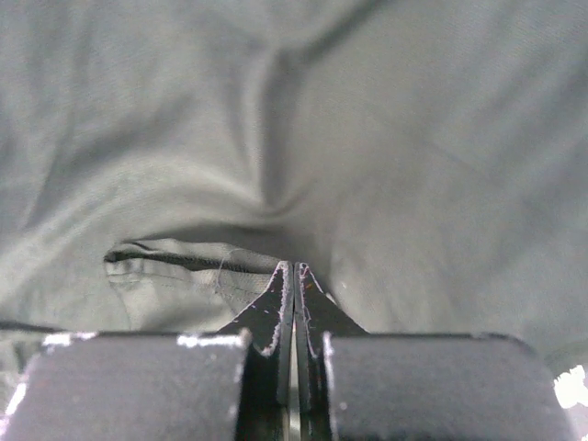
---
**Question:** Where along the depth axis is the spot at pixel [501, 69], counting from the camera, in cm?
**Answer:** 15.4 centimeters

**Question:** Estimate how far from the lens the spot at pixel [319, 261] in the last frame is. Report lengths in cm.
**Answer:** 20.5 centimeters

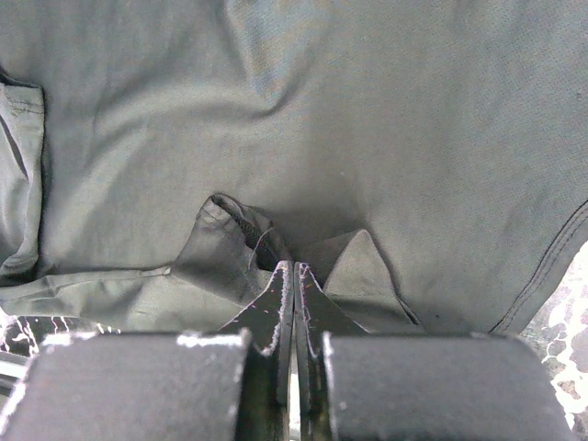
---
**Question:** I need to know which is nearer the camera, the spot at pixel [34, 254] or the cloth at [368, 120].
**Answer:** the cloth at [368, 120]

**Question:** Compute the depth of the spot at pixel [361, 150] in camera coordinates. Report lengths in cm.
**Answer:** 21.7 centimeters

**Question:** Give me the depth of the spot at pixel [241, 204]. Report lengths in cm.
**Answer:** 25.1 centimeters

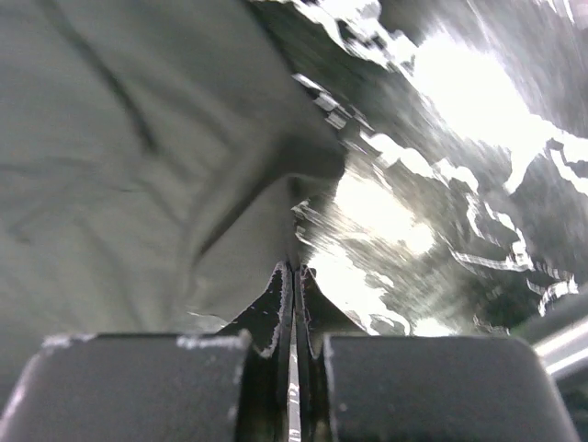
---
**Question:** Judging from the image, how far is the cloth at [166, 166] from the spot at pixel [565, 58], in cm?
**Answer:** 19.3 centimeters

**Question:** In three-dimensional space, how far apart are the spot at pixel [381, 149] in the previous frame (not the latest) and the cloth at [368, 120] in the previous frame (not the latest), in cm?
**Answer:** 1.8 centimeters

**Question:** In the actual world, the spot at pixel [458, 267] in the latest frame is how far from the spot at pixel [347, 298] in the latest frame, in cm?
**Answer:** 7.0 centimeters

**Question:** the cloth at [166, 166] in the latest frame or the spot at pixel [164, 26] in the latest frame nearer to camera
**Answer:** the spot at pixel [164, 26] in the latest frame

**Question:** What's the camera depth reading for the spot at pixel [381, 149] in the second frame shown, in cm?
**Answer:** 21.4 centimeters

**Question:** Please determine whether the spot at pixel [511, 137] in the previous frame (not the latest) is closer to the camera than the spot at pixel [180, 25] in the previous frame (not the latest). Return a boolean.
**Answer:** true

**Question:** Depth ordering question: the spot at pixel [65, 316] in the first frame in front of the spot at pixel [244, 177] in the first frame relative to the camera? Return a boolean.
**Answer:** false

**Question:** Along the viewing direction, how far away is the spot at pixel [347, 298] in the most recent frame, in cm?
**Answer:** 23.3 centimeters

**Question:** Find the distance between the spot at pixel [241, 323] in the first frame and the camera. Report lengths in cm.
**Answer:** 8.6 centimeters

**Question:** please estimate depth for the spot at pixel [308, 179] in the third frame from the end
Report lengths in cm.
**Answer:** 18.7 centimeters

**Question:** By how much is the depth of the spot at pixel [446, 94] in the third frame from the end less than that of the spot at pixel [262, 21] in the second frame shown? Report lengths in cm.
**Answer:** 4.9 centimeters

